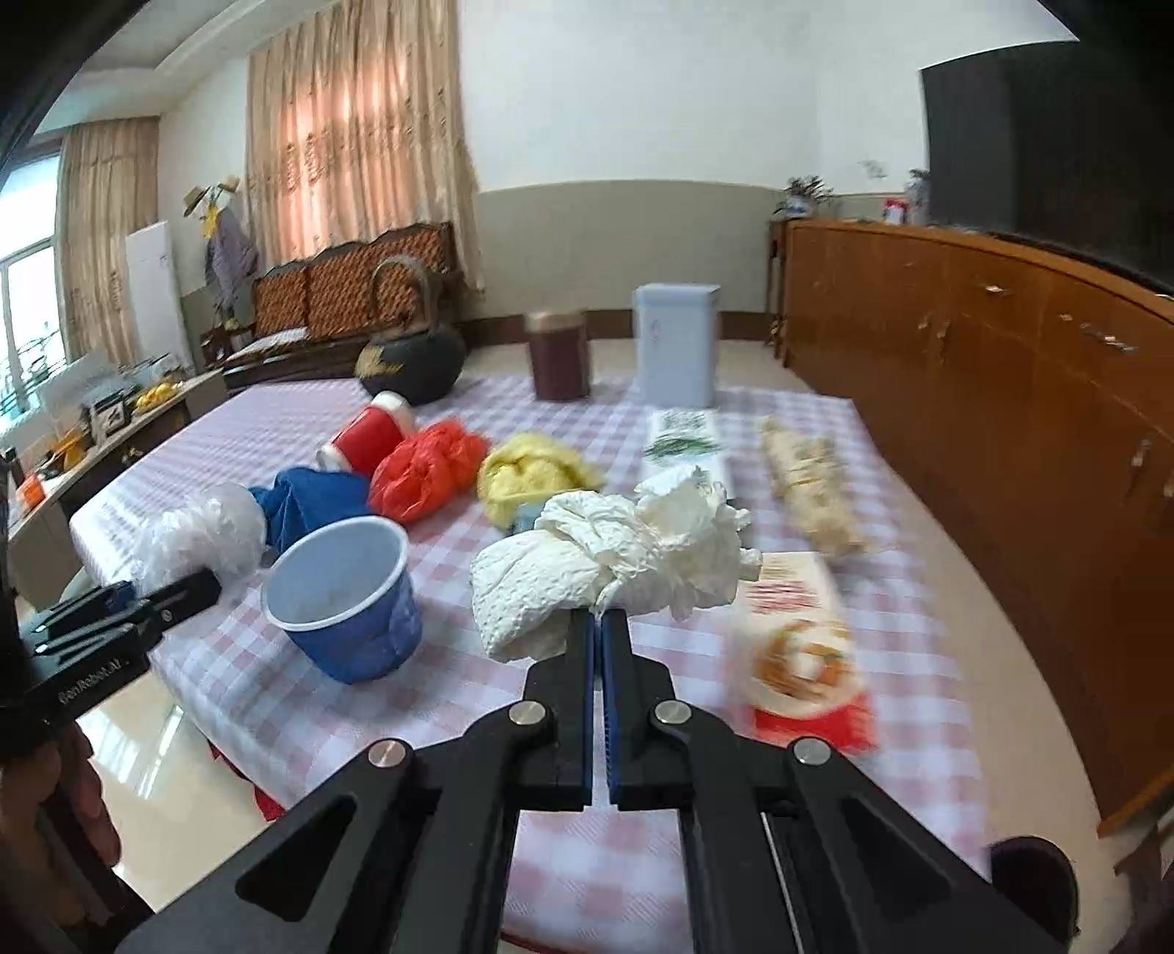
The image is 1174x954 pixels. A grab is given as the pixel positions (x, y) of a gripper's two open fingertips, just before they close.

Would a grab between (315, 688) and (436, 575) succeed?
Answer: Yes

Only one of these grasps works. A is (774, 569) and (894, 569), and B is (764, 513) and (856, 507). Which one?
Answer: B

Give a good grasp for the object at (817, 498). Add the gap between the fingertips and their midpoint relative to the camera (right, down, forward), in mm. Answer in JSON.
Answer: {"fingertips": [[763, 498], [852, 499]], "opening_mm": 68, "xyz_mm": [150, -5, 285]}

